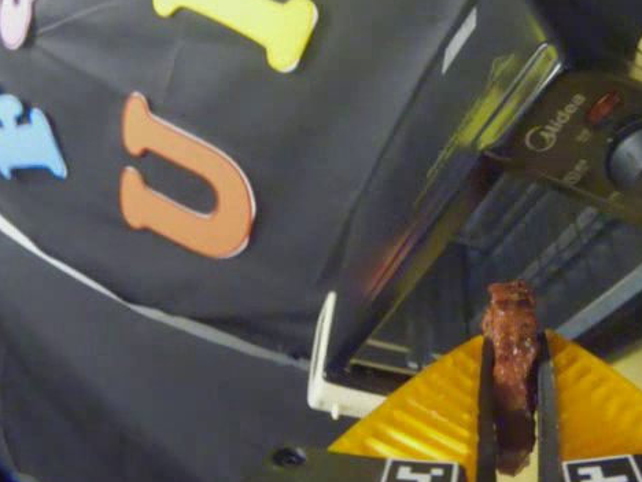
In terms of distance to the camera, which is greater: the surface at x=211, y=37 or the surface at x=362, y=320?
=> That's the surface at x=211, y=37.
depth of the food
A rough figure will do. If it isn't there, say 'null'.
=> About 11 cm.
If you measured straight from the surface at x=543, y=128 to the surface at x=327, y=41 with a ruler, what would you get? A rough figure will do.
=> Just about 50 cm.
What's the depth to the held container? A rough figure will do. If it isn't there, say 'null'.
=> null
